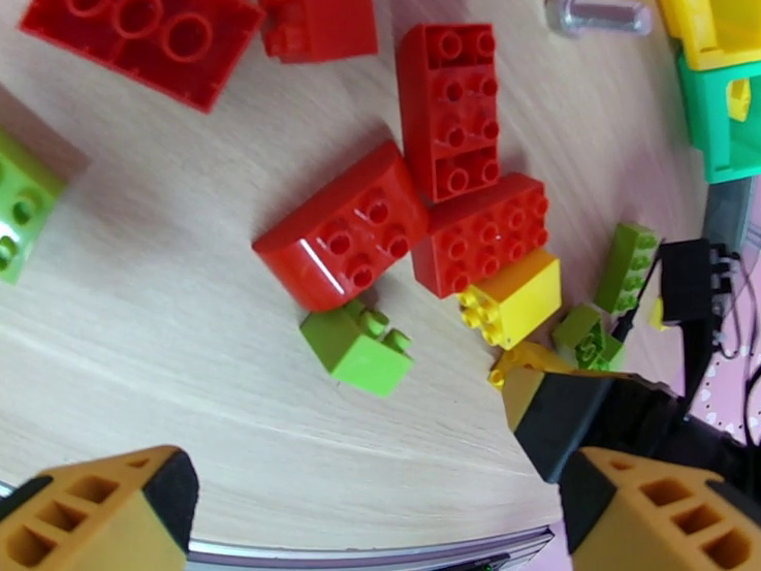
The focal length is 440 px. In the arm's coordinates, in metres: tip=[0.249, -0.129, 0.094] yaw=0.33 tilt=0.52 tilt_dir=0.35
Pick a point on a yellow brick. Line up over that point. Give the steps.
Yellow brick: pixel (507, 306)
Going straight down, the gripper lands at: (262, 302)
Gap right in the image ≈ 0.095 m
Gap up in the image ≈ -0.013 m
Image right, in the arm's axes = (cos(yaw), sin(yaw)) = (cos(0.33), sin(0.33)) = (0.946, 0.324)
Image up, in the arm's axes = (-sin(yaw), cos(yaw)) = (-0.324, 0.946)
Move = gap right × image right + gap up × image up = 0.095 × (0.946, 0.324) + (-0.013) × (-0.324, 0.946) = (0.094, 0.018) m
Target = tip + move = (0.249, -0.129) + (0.094, 0.018) = (0.343, -0.111) m
Length of the move = √(0.094² + 0.018²) = 0.096 m
Lined up already (within 0.02 m)? 0.096 ≥ 0.02, so no
